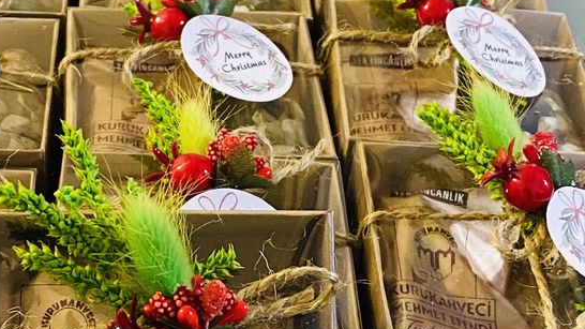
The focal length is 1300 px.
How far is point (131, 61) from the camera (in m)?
0.490
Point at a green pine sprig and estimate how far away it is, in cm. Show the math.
Position in the image: (459, 138)
Opposite edges: (424, 104), (489, 168)
Apparent span = sqrt((489 - 424)^2 + (168 - 104)^2) = 91 px
Real span: about 3.1 cm
Depth = focal length * real span / apparent span = 1300 * 3.1 / 91 = 44.3 cm
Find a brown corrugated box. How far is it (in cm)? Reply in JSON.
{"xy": [203, 237], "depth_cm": 37.8}
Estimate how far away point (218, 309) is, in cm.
35.2
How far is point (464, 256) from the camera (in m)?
0.453
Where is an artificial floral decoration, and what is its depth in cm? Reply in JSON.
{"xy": [130, 265], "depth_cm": 36.4}
